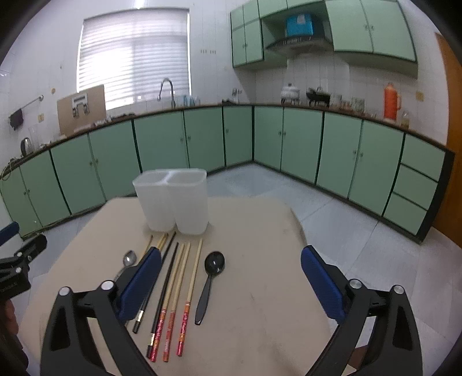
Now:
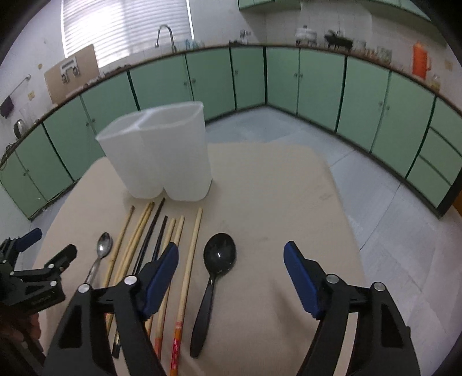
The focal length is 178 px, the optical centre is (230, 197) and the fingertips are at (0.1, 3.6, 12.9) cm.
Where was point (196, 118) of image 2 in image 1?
[202, 182]
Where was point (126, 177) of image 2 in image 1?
[150, 215]
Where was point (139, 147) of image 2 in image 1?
[165, 196]
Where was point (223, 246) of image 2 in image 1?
[217, 257]
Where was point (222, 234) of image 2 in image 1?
[216, 251]
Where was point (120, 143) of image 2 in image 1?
[152, 191]
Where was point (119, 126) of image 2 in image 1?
[150, 178]
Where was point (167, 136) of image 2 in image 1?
[185, 191]
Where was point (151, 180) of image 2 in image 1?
[169, 218]
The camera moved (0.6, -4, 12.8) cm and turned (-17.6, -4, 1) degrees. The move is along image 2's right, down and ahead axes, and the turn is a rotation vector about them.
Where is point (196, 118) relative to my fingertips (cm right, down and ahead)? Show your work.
Same point in image 1: (202, 182)
Lens distortion: too large to triangulate
Depth: about 17.5 cm
Right of the camera: about -3.7 cm
Down from the camera: about -8.4 cm
Offset = (right, down, depth) - fingertips = (-3.7, -8.4, 17.5) - (0.1, 3.6, 12.9) = (-3.8, -12.0, 4.6) cm
Is that point where the fingertips would close? no
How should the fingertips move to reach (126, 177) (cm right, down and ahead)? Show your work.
Same point in image 1: (150, 215)
Lens distortion: too large to triangulate
Depth: about 22.3 cm
Right of the camera: about -14.9 cm
Down from the camera: about -2.8 cm
Offset = (right, down, depth) - fingertips = (-14.9, -2.8, 22.3) - (0.1, 3.6, 12.9) = (-15.0, -6.4, 9.4) cm
Is that point where the fingertips would close? no
